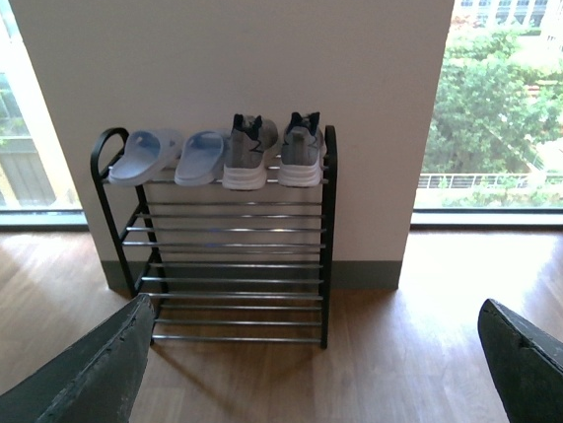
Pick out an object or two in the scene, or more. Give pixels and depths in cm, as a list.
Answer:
- rack (328,236): 85.9 cm

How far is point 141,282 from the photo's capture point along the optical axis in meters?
1.11

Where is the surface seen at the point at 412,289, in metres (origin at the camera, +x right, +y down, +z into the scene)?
(0.410, 0.244, 1.217)

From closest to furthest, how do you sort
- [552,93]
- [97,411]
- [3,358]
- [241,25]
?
[97,411], [241,25], [3,358], [552,93]

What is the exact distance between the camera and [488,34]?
1.18 metres

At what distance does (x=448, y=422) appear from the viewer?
868 millimetres

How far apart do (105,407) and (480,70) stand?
1416 mm

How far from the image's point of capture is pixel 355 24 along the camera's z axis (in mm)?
773

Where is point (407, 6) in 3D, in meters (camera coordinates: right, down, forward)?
(0.241, -0.392, 0.753)

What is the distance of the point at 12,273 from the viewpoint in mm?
1309

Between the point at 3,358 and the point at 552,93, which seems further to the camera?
the point at 552,93

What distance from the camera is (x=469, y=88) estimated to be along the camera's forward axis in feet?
4.14

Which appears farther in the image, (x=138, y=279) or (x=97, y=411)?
(x=138, y=279)

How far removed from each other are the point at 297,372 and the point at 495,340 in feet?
3.12

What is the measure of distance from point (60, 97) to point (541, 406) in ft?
3.30

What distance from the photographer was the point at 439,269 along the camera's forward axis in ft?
4.25

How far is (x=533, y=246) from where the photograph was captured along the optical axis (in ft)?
4.61

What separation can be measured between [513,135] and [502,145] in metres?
0.04
